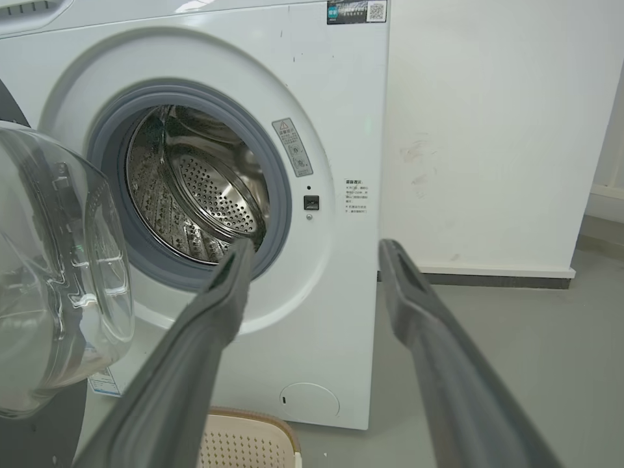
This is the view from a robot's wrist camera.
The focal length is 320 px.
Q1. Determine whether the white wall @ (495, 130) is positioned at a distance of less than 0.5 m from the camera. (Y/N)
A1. N.

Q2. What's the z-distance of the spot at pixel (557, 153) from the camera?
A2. 921 mm.

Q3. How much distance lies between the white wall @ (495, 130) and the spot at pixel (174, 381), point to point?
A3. 1073 mm.

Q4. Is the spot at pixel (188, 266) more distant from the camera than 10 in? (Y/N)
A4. Y.

